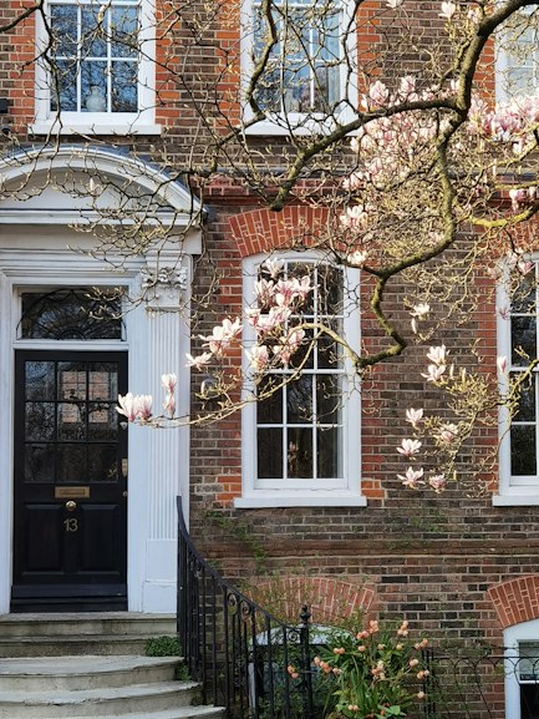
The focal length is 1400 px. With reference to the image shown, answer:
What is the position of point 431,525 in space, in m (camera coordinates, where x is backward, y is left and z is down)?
(-11.74, -1.36, 1.39)

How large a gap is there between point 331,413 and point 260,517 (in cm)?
112

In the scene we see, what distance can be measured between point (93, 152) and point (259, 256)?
5.41ft

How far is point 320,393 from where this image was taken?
39.6 ft

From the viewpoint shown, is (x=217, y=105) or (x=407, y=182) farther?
(x=217, y=105)

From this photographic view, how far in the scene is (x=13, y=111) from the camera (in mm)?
11857

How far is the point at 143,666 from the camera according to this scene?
10199 mm

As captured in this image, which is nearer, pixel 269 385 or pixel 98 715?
pixel 98 715

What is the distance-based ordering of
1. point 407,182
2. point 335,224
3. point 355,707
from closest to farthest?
point 407,182
point 355,707
point 335,224

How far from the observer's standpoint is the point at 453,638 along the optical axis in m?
11.6

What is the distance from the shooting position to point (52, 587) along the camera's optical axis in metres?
11.6

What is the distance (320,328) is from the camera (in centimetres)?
735

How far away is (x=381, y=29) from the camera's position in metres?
12.3

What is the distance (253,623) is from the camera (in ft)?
32.2

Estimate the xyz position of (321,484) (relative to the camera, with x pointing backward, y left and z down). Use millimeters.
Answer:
(-11827, -443, 1055)

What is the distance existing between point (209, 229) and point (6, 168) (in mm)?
1735

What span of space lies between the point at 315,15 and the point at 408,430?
540 cm

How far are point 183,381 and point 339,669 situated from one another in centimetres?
297

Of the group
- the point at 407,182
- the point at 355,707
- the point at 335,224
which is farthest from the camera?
the point at 335,224

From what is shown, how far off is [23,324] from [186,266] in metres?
1.52

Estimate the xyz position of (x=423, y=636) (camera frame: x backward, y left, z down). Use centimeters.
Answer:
(-1150, -128, 229)

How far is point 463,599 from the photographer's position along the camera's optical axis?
11.7m

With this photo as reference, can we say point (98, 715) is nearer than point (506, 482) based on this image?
Yes
